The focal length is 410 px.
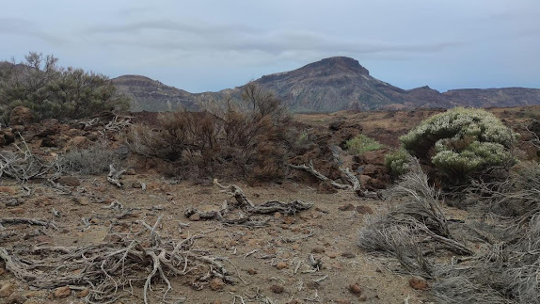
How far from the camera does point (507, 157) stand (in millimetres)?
6937

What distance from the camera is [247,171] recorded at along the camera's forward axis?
7.36m

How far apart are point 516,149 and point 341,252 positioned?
5.32 m

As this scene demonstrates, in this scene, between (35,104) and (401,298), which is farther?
(35,104)

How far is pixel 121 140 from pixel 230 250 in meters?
4.85

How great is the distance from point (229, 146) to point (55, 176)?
2934 millimetres

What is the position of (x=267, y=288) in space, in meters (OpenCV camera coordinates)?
(-0.02, 1.17, 3.49)

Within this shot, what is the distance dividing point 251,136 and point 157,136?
5.75ft

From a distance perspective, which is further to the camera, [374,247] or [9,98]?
[9,98]

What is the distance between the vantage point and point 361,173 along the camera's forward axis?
8.62 metres

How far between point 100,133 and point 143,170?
2.98 m

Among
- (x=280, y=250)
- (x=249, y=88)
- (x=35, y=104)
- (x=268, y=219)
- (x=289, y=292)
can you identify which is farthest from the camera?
(x=35, y=104)

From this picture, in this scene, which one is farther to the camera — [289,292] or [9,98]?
[9,98]

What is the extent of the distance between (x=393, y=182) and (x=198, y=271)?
18.1 ft

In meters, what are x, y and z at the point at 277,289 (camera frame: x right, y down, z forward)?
(0.06, 1.16, 3.44)

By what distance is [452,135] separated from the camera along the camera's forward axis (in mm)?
8212

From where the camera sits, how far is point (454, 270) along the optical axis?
12.9ft

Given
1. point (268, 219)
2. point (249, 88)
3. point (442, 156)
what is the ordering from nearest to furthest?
1. point (268, 219)
2. point (442, 156)
3. point (249, 88)

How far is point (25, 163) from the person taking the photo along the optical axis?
21.6 feet

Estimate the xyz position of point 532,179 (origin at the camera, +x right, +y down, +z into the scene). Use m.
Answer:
(3.01, 0.31, 4.72)

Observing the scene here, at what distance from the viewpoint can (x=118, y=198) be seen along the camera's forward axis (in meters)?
5.88

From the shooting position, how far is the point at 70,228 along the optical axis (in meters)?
4.54

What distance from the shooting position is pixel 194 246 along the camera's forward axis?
167 inches
